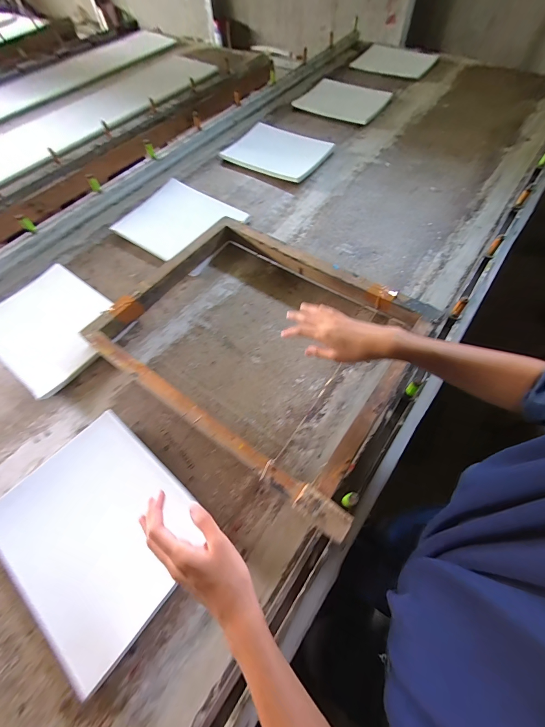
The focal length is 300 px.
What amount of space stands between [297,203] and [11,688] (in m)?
0.96

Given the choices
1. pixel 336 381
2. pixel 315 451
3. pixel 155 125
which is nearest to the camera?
pixel 315 451

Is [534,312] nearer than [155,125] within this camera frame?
No

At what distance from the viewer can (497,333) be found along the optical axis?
1.62 meters

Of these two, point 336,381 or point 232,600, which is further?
point 336,381

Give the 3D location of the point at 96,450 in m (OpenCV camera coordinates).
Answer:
(-0.268, 0.132, 0.457)

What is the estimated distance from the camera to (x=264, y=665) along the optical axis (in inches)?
10.00

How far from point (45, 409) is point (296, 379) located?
43.6 cm

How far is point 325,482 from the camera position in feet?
1.28

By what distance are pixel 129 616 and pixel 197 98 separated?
5.458ft

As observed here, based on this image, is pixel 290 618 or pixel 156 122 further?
pixel 156 122

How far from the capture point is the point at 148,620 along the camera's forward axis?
1.209 ft

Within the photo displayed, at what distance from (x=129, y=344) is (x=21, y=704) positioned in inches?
19.16

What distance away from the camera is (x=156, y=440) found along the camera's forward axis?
19.18 inches

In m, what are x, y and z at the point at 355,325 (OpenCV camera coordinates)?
(0.113, -0.052, 0.409)

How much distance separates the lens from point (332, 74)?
3.594 ft

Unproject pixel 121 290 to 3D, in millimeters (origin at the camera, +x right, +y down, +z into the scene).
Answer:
(-327, -159, 651)

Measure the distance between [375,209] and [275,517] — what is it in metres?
0.71

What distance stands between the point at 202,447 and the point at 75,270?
51.9 cm

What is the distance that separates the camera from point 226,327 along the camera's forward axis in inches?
23.30

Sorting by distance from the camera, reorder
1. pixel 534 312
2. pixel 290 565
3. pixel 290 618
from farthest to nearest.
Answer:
pixel 534 312 → pixel 290 565 → pixel 290 618

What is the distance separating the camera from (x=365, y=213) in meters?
0.72

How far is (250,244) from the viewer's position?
65.4 centimetres
